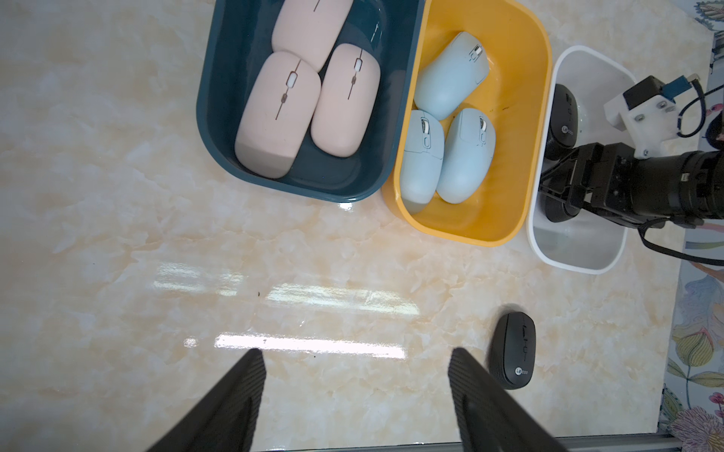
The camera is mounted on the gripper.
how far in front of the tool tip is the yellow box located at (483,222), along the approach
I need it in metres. 0.220 metres
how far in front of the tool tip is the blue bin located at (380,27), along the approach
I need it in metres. 0.290 metres
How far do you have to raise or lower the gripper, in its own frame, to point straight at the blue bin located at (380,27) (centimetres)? up: 14.2 centimetres
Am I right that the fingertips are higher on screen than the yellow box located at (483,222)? no
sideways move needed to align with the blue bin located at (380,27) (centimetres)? right: 2.5 centimetres
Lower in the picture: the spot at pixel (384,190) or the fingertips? the fingertips
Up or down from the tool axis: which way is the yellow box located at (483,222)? down
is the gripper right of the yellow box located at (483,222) no
